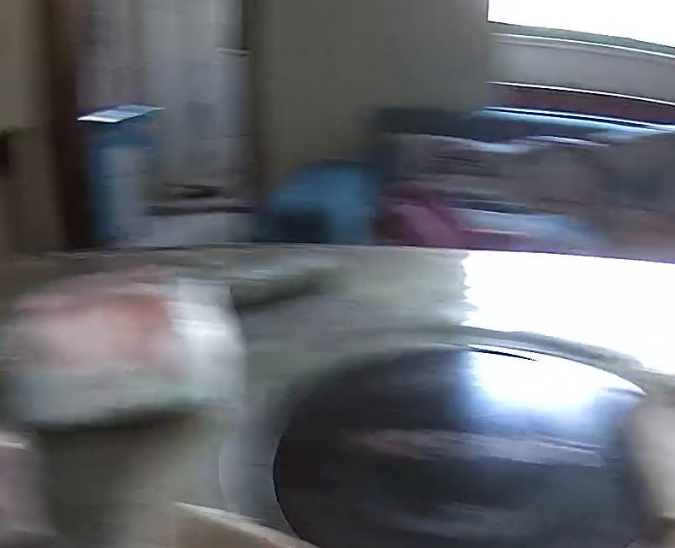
| foreground pick, the surface at [231, 539] vs the surface at [446, 14] | surface at [231, 539] |
| the surface at [565, 234] vs the round black hob located at [453, 470] closest | round black hob located at [453, 470] |
| the surface at [593, 57] camera range (m) | 2.42 |
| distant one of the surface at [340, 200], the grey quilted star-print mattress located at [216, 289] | No grey quilted star-print mattress in view. |
